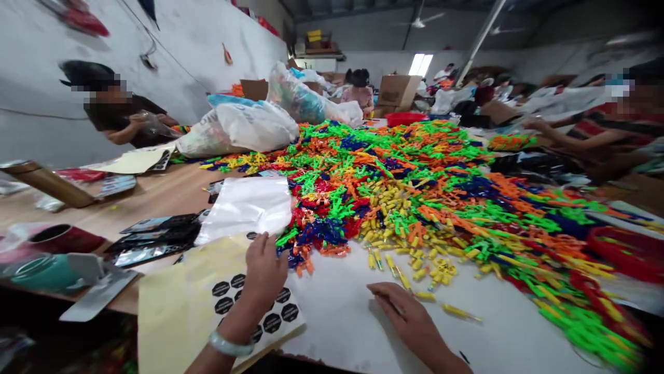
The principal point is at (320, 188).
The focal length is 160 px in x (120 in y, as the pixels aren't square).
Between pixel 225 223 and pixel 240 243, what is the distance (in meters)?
0.133

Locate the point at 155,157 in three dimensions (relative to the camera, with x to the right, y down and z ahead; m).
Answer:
(-0.881, -0.218, 0.874)

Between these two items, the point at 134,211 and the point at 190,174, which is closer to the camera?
the point at 134,211

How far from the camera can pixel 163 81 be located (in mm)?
1974

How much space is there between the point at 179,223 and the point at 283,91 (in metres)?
1.324

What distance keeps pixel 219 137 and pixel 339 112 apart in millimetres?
1041

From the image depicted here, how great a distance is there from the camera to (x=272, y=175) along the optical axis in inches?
29.66

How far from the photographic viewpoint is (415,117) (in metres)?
1.696

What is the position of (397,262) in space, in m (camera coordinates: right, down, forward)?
(0.190, 0.243, 0.407)

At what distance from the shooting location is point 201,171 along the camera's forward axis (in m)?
0.855

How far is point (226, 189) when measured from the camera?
0.631 meters

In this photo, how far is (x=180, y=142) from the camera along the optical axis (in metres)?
0.937

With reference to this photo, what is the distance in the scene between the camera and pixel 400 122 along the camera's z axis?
64.86 inches

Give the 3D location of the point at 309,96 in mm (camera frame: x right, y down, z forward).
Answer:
(-88, -990, 1332)

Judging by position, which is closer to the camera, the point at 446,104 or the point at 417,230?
the point at 417,230

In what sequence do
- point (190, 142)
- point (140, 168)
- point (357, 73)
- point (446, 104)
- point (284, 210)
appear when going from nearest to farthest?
point (284, 210) → point (140, 168) → point (190, 142) → point (357, 73) → point (446, 104)

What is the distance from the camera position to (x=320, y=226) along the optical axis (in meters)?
0.466

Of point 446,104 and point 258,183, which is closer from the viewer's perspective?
point 258,183

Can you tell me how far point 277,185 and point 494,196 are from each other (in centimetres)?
74.8

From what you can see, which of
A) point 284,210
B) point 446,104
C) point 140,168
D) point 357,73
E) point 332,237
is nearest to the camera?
point 332,237

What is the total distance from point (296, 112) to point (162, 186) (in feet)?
3.667

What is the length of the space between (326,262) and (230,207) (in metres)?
0.382

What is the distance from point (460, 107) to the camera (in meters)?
2.787
